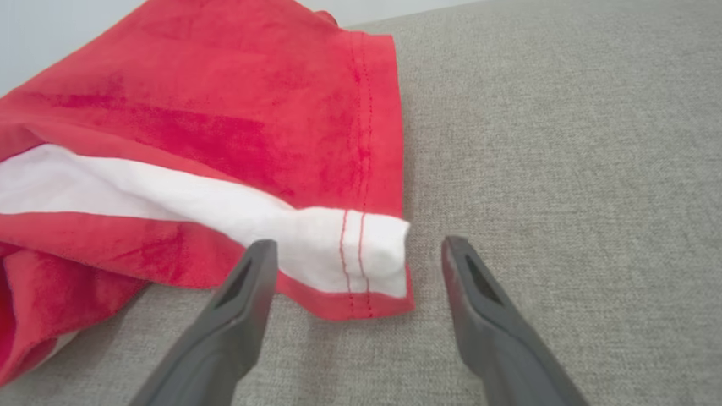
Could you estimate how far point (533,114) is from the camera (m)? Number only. 0.191
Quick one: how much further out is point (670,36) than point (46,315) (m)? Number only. 0.076
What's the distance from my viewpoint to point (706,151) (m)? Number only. 0.153
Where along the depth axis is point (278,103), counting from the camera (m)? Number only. 0.173
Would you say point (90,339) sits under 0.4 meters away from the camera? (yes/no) Yes.
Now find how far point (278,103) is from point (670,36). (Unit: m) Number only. 0.208
